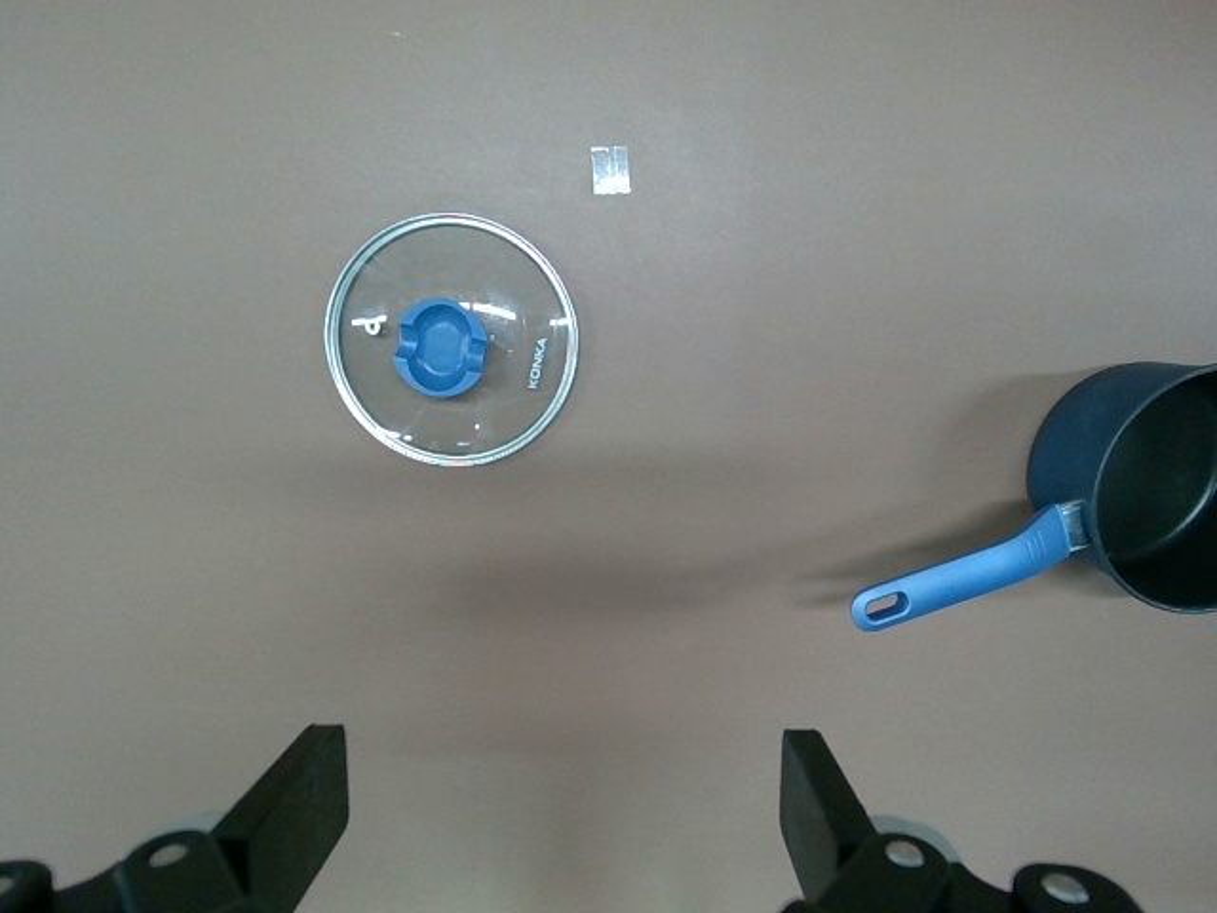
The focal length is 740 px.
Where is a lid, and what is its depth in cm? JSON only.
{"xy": [451, 341], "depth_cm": 46.6}
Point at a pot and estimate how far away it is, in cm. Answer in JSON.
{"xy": [1138, 485], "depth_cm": 55.7}
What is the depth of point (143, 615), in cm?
53.8
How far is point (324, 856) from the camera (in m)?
0.14
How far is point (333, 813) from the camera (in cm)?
14.5
